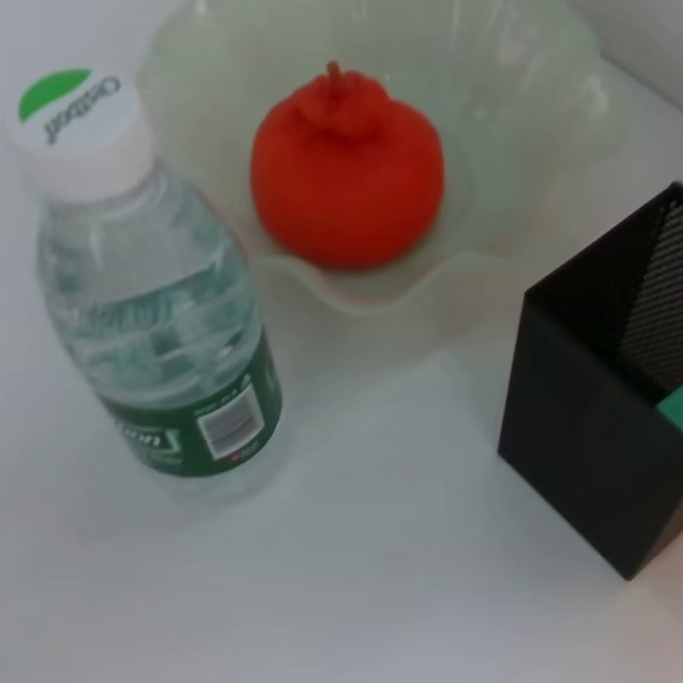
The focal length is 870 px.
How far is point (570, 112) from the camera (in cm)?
41.7
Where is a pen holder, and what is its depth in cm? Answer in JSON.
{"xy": [602, 418], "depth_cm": 26.5}
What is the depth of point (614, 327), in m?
0.34
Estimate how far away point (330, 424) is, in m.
0.36
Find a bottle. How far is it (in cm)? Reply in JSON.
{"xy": [157, 317], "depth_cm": 24.2}
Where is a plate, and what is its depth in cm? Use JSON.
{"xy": [531, 103], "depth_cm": 42.8}
